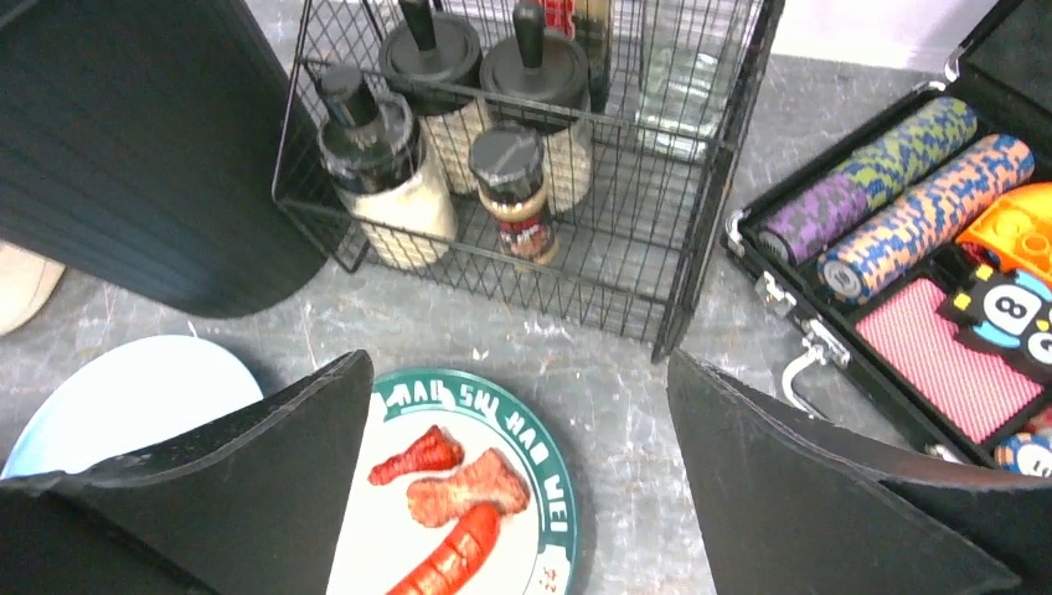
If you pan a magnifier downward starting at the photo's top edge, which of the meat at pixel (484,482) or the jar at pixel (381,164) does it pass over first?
the jar

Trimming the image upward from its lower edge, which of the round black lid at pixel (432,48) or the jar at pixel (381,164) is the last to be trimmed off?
the round black lid

